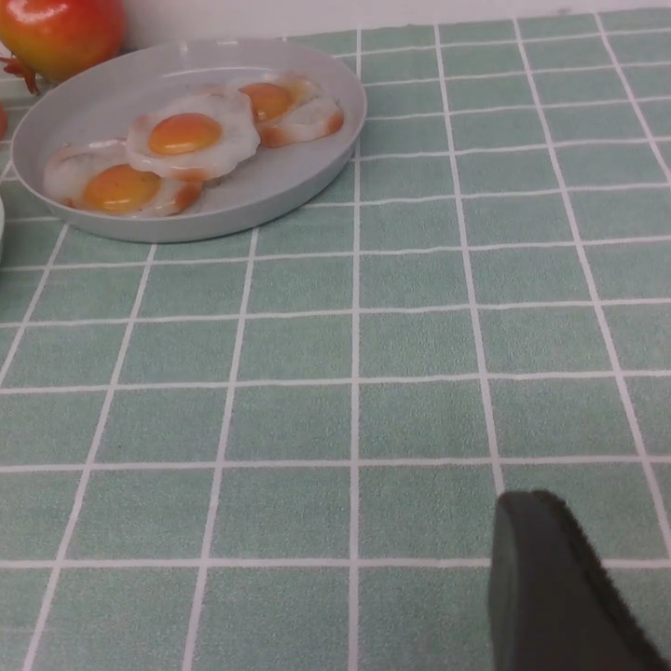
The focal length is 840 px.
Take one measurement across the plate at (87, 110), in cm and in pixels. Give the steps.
Actual size ≈ 18.3 cm
Edges: (11, 157), (363, 125)
Apparent size = √((363 - 11)² + (157 - 125)²) = 353 px
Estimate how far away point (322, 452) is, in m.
0.30
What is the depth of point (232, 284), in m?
0.37
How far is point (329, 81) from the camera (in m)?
0.48
